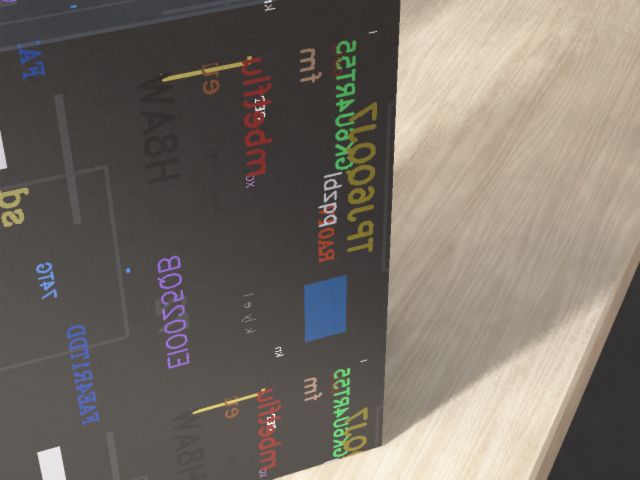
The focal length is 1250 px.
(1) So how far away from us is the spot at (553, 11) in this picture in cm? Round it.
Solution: 77 centimetres
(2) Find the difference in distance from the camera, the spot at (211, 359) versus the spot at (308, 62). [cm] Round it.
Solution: 6 centimetres
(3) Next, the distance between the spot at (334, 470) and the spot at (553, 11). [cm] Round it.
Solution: 40 centimetres
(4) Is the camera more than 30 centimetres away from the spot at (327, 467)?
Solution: Yes
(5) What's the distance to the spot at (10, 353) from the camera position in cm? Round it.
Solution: 39 centimetres
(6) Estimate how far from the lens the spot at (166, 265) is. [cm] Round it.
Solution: 39 centimetres
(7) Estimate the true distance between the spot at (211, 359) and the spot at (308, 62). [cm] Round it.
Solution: 11 centimetres
